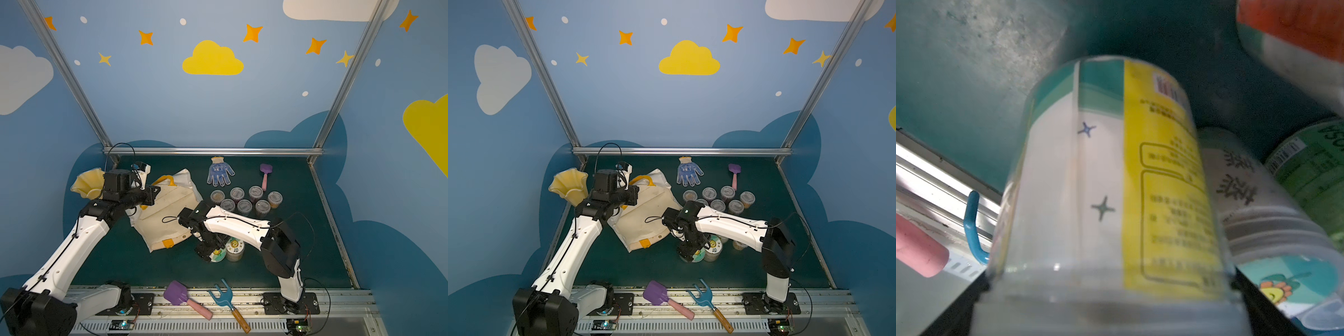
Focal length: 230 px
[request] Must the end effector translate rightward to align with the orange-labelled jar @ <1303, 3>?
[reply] Yep.
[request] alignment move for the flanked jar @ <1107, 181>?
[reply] 0.002 meters left and 0.049 meters up, then it's aligned.
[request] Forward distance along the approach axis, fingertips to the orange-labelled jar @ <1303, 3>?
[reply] I'd say 0.034 meters.
